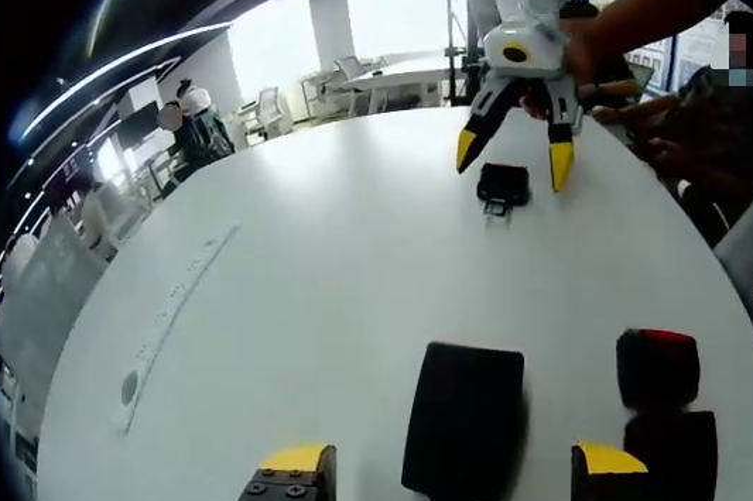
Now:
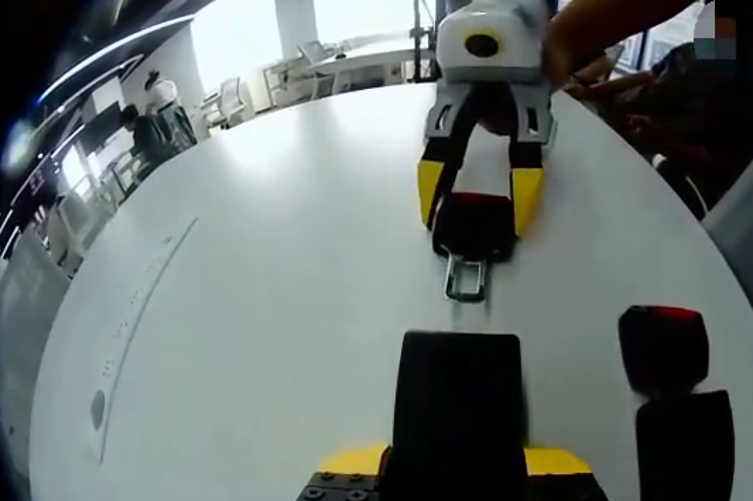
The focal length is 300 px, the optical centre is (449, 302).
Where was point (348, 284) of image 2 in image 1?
[376, 293]
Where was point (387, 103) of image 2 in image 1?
[424, 123]
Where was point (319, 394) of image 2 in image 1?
[342, 386]
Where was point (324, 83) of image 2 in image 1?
[361, 99]
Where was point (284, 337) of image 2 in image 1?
[315, 335]
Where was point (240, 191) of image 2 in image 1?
[280, 199]
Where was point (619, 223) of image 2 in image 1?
[630, 251]
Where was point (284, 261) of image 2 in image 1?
[319, 268]
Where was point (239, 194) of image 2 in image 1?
[278, 202]
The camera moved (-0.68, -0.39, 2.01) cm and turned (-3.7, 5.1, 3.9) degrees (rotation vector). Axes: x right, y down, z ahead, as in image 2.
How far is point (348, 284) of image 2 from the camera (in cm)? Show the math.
In image 1: (376, 293)
Lens distortion: small
Corrected for the turn = (376, 293) rotated by (3.7, -5.1, -3.9) degrees = (346, 279)
Disparity in y = 279 - 284 = -5 px, too small to triangulate
Depth by eye ≈ 17.9 cm
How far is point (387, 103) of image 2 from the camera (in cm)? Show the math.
In image 1: (424, 123)
Lens distortion: too large to triangulate
Depth by eye ≈ 40.5 cm
